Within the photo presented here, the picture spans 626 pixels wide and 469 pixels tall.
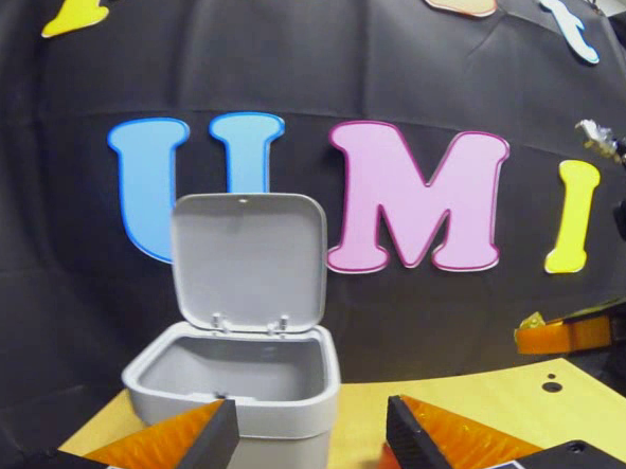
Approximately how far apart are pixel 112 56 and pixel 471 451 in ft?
2.70

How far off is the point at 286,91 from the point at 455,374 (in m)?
0.81

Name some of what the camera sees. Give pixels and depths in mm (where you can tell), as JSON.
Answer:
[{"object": "worktop", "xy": [480, 394], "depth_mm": 641}, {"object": "pop can", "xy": [391, 468]}, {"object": "garbage bin", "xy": [245, 400]}]

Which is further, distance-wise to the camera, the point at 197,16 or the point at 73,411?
the point at 73,411

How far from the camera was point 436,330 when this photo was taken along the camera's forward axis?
0.68 meters

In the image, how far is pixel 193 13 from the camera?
527mm

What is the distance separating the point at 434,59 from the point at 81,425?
1314 millimetres

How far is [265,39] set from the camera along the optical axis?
1.802ft

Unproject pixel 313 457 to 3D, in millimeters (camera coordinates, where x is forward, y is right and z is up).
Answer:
(268, 0, -251)

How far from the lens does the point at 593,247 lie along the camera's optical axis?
651 millimetres

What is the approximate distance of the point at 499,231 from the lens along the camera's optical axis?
630 millimetres

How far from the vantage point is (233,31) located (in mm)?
543

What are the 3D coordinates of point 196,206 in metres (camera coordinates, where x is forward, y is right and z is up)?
(0.408, -0.147, 0.040)

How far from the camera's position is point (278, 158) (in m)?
0.59

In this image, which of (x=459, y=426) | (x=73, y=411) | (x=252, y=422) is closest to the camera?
(x=459, y=426)

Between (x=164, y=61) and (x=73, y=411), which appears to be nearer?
(x=164, y=61)

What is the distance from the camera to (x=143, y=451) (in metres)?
0.08

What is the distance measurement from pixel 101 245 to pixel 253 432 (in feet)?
1.81
